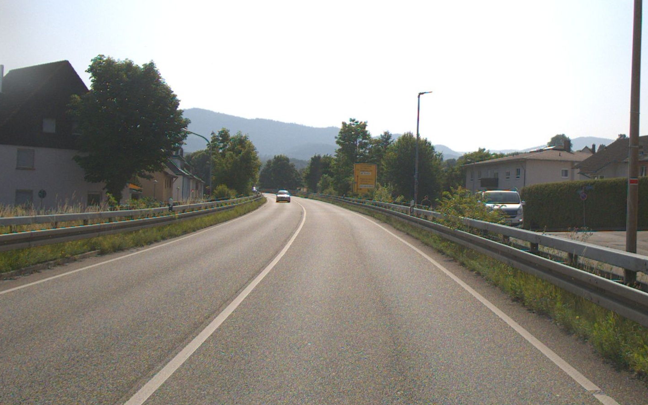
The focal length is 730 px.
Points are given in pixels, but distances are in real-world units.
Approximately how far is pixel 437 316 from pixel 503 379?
3011 millimetres

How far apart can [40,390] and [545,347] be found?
4.59 m

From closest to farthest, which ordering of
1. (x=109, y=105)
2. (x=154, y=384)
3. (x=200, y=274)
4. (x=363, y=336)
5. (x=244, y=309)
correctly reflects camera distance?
(x=154, y=384), (x=363, y=336), (x=244, y=309), (x=200, y=274), (x=109, y=105)

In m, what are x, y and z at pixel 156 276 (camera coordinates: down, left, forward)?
(1.28, 3.05, 13.64)

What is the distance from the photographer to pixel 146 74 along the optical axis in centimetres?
5766

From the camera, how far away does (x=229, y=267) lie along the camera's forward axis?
14834mm

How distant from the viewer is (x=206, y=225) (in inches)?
1247

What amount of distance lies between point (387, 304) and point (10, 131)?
172 feet

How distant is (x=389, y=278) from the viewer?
1285 centimetres

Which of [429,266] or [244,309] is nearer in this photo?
[244,309]

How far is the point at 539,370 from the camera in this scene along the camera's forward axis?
624cm

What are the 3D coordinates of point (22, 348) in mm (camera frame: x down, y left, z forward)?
(1351, 2916, 7369)

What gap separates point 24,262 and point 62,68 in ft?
161

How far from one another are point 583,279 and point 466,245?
792 cm

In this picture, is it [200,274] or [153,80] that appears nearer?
[200,274]

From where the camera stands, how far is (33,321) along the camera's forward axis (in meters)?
8.99

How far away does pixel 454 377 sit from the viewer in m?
6.06

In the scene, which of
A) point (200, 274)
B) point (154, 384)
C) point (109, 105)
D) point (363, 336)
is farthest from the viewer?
point (109, 105)

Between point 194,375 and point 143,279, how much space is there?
7.23 metres

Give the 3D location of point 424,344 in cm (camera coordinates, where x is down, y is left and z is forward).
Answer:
(137, -102, 739)

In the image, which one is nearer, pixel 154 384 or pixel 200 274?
pixel 154 384

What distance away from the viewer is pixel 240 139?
3021 inches

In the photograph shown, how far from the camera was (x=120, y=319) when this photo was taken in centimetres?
895
